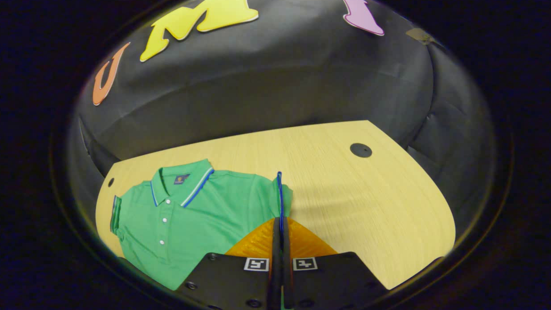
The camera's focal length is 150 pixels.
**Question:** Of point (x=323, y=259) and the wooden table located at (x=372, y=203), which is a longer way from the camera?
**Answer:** The wooden table located at (x=372, y=203)

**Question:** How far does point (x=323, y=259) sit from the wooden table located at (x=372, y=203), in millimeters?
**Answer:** About 184 millimeters

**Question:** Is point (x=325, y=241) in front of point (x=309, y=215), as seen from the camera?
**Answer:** Yes

